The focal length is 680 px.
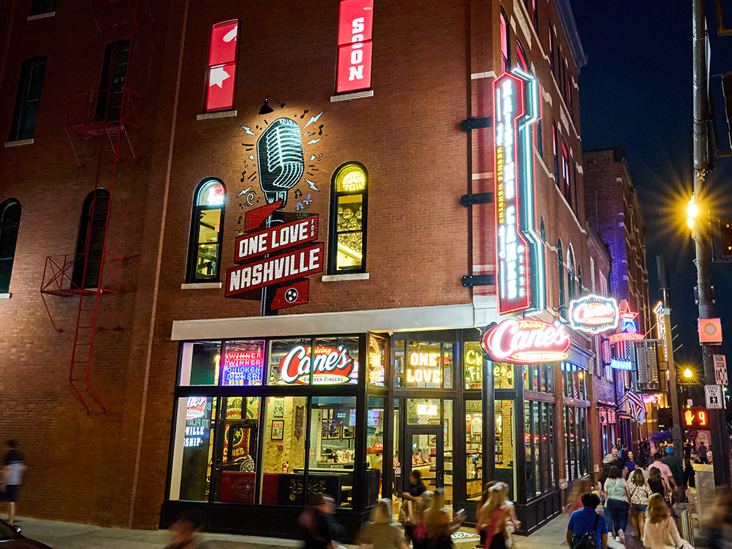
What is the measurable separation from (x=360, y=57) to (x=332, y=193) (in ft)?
12.1

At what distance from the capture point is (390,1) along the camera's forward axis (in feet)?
56.6

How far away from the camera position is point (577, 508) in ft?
30.6

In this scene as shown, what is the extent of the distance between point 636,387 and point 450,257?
3978cm

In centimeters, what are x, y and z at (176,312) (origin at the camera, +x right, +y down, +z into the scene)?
(-482, 95, 1799)

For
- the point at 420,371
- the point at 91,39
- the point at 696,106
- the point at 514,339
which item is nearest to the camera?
the point at 696,106

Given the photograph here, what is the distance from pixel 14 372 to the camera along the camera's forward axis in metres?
19.5

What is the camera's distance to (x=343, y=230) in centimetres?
1678

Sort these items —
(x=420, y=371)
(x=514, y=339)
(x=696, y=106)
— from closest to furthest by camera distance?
(x=696, y=106)
(x=514, y=339)
(x=420, y=371)

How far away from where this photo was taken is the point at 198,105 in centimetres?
1901

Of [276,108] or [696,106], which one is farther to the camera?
[276,108]

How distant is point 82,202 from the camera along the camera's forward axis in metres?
19.9

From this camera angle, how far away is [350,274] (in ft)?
53.6

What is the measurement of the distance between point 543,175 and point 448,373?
7476 millimetres

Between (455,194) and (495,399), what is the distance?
5.11 metres

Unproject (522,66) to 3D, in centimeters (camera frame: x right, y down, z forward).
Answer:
(462, -615, 1931)

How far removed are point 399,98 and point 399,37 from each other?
173 centimetres

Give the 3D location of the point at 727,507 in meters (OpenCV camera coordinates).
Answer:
(5.38, 3.47, 9.78)

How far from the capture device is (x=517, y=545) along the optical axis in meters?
14.7

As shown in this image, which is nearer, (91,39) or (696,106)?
(696,106)

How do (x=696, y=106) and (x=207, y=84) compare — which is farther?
(x=207, y=84)

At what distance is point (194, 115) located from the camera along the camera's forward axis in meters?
19.0

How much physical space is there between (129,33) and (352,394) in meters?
12.9
